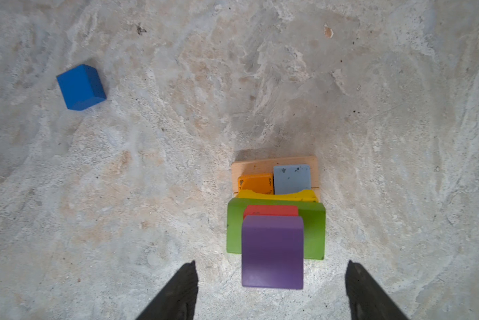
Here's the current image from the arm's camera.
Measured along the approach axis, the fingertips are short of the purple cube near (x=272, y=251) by 1.9 centimetres.
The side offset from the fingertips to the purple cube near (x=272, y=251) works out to 0.2 centimetres right.
